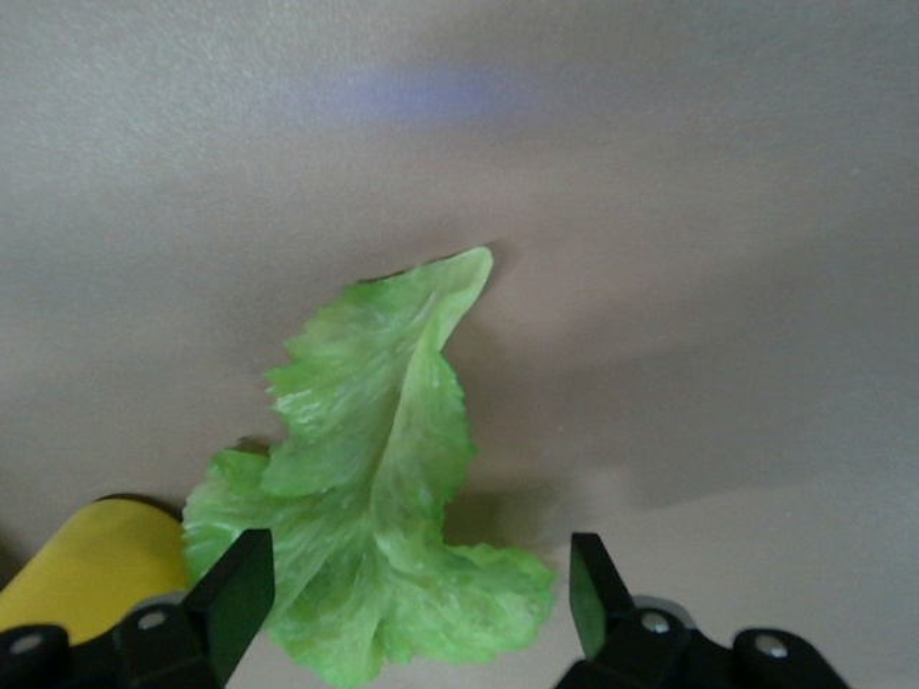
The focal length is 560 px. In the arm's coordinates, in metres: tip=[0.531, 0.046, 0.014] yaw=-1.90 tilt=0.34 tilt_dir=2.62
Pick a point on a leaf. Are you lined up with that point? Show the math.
Leaf: at (352, 494)
Where the gripper would land: (426, 549)
Offset right in the image ≈ -0.022 m
Offset up in the image ≈ 0.015 m
Image right, in the arm's axes = (cos(yaw), sin(yaw)) = (cos(-1.90), sin(-1.90)) = (-0.323, -0.946)
Image up, in the arm's axes = (-sin(yaw), cos(yaw)) = (0.946, -0.323)
Move = offset right × image right + offset up × image up = -0.022 × (-0.323, -0.946) + 0.015 × (0.946, -0.323) = (0.021, 0.016) m
New position = tip + move = (0.531, 0.046) + (0.021, 0.016) = (0.552, 0.062) m
Distance to move = √(0.021² + 0.016²) = 0.026 m
Lined up (within 0.02 m)? 0.026 ≥ 0.02, so no
